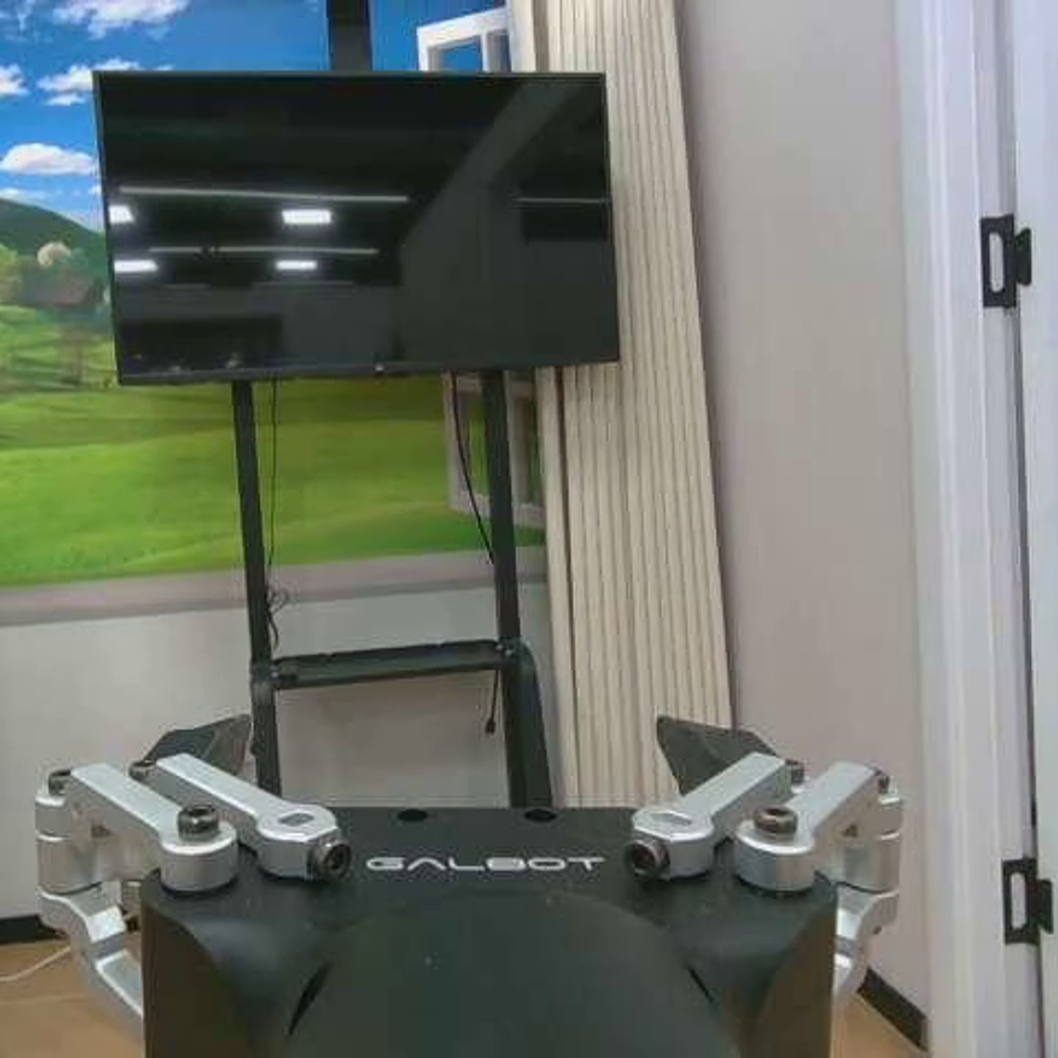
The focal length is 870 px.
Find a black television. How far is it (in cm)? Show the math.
Position in the image: (360, 228)
Endpoints: (107, 229), (611, 210)
Size in the image = sqrt((611 - 107)**2 + (229 - 210)**2) = 504 px
Physical size ~ 96.2 cm
Distance from the camera = focal length * physical size / size in the image = 870 * 96.2 / 504 = 166.1 cm
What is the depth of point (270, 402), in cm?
187.1
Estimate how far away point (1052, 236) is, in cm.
116.2
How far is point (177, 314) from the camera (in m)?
1.587
